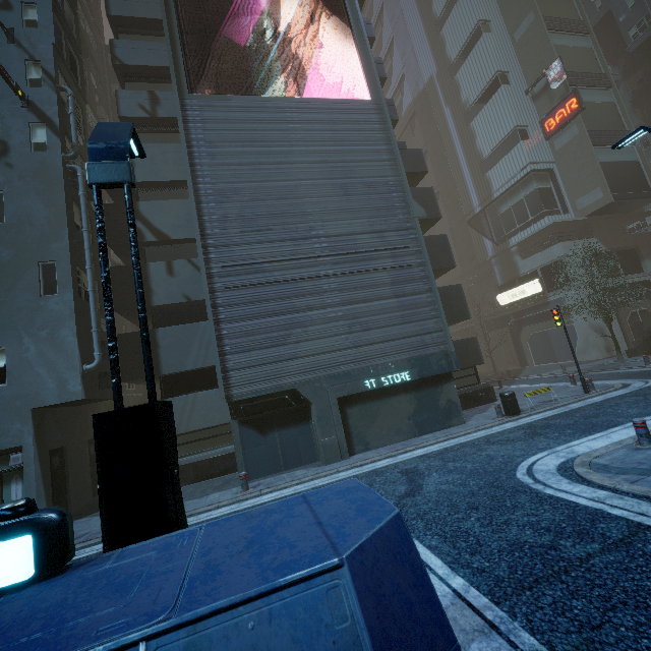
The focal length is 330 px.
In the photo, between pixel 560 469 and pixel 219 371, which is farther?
pixel 219 371

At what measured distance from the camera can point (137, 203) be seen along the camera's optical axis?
48.6 feet

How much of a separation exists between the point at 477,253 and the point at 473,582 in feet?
124

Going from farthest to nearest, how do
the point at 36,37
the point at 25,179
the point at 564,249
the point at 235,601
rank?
the point at 564,249, the point at 36,37, the point at 25,179, the point at 235,601

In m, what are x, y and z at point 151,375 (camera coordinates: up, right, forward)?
(-0.53, -1.84, 3.43)

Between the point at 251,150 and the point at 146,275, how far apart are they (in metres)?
6.98

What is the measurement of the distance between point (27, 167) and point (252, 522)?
16.8 meters

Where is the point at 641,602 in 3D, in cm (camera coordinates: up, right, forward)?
(-288, 328, 338)

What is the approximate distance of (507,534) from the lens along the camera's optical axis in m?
5.08

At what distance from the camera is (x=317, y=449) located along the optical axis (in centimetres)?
1220

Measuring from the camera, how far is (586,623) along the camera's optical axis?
328 cm

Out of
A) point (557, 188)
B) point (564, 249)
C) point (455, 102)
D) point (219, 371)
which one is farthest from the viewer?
point (455, 102)

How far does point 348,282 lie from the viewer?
13.1 m

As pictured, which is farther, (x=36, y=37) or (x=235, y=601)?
(x=36, y=37)

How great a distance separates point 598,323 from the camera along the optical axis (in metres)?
26.8

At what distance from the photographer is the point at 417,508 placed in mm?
6664

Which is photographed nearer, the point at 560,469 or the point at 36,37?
the point at 560,469

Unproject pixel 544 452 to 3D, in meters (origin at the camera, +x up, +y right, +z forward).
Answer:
(-3.22, 5.58, 8.29)

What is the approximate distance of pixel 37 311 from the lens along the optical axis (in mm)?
11672

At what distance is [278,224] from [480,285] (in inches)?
1230

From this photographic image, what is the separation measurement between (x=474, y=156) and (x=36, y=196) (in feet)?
124

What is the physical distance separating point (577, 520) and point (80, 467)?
1669 cm

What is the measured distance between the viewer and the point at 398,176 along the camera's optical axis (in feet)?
48.6
